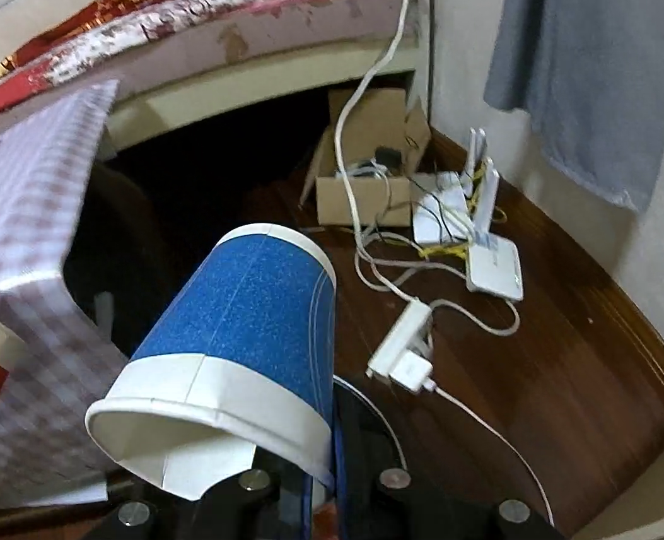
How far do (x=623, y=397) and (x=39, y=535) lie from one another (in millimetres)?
1041

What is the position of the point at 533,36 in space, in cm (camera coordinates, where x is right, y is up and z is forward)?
(28.5, 33.6, 42.0)

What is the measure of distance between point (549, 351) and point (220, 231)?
743 millimetres

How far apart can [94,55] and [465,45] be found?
2.519ft

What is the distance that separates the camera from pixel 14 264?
18.5 cm

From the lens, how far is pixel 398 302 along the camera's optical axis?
0.696 m

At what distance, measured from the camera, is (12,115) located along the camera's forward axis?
1.701ft

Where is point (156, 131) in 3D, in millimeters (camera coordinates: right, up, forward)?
(-360, 296, 713)

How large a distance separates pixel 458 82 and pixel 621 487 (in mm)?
900

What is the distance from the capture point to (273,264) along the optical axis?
0.120m

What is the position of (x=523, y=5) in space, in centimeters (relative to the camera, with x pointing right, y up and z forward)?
(26.0, 36.3, 38.6)

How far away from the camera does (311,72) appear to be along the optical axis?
77.4 centimetres

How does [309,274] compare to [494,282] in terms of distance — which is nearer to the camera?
[309,274]

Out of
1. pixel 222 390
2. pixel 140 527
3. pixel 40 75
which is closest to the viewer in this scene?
pixel 140 527

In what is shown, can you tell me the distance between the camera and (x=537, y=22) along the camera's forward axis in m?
0.403

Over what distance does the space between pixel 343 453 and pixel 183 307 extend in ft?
0.191

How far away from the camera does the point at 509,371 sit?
575mm

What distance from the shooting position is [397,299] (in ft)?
2.303

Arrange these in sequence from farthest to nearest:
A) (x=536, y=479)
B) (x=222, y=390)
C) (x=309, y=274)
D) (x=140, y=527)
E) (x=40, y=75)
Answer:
(x=40, y=75) → (x=536, y=479) → (x=309, y=274) → (x=222, y=390) → (x=140, y=527)

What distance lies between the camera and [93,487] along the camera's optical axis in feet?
1.264

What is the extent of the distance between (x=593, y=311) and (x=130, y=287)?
893mm

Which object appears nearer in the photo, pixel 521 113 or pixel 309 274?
pixel 309 274

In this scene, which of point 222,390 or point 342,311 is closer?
point 222,390
